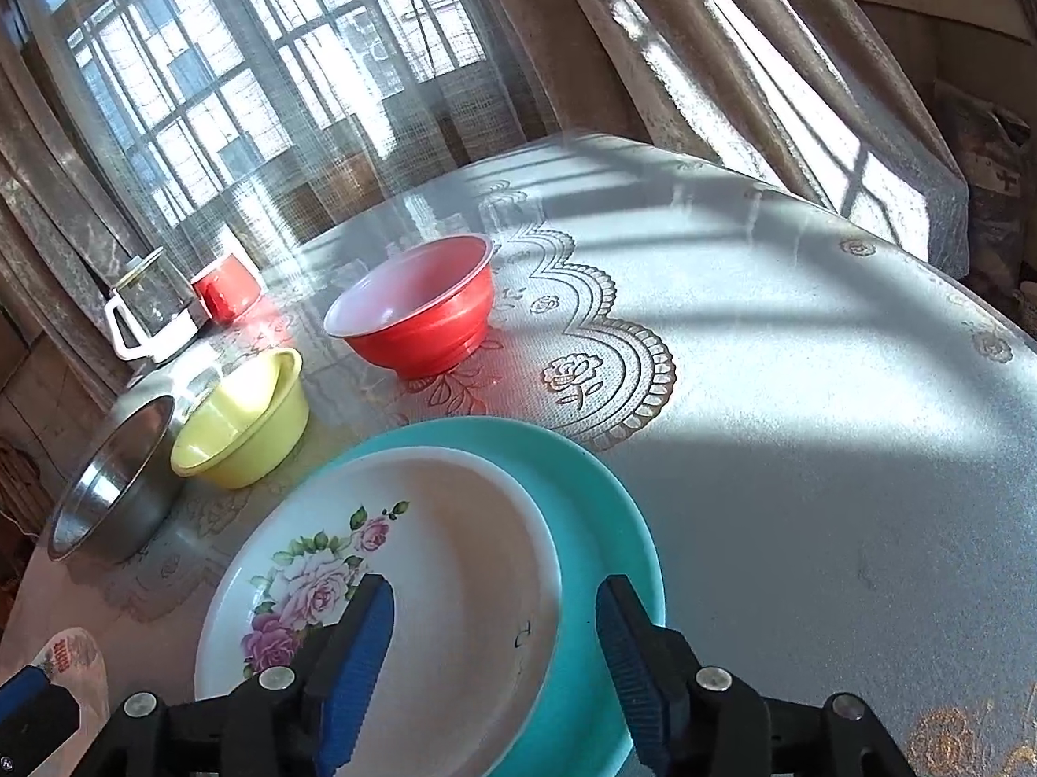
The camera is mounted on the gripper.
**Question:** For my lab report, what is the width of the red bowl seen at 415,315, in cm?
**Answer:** About 9.2 cm across.

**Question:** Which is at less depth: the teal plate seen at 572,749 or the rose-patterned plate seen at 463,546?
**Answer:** That would be the teal plate.

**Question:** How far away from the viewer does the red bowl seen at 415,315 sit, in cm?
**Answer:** Roughly 24.3 cm.

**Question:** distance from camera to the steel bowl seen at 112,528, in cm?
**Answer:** The camera is 26.2 cm from the steel bowl seen at 112,528.

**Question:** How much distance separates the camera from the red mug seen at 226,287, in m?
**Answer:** Depth: 0.581 m.

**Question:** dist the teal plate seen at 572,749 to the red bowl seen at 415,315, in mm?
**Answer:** Just about 209 mm.

